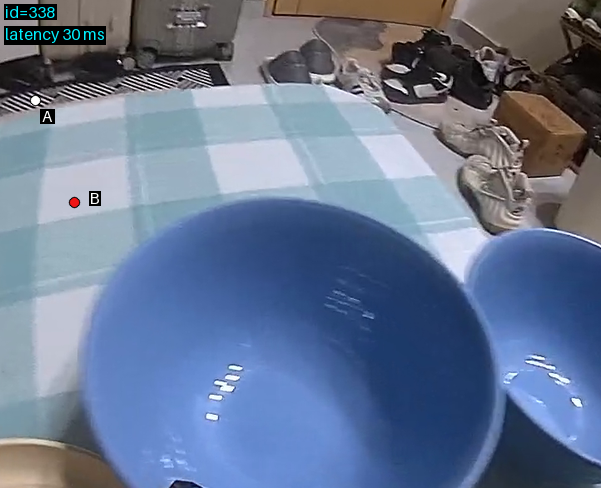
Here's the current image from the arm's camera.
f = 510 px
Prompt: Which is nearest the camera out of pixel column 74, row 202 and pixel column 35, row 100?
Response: pixel column 74, row 202

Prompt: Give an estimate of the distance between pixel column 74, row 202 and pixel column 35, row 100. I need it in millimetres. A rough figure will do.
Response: 1540

